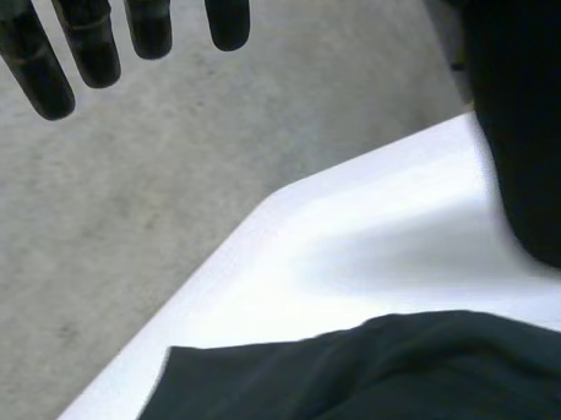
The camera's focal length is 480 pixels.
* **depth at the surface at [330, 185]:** 71.4 cm
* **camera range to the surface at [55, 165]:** 66.6 cm
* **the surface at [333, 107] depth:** 110.6 cm
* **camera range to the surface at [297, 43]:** 107.2 cm
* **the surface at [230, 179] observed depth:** 86.9 cm
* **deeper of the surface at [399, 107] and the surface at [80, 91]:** the surface at [399, 107]
